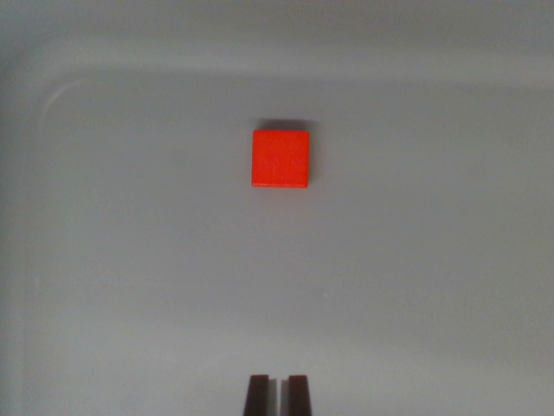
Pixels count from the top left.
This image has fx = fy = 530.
the small red square-faced block at (280, 158) distance from point (282, 204): 4.2 cm
point (460, 72) distance from point (420, 172): 8.5 cm
point (32, 102) distance from point (230, 271): 21.0 cm
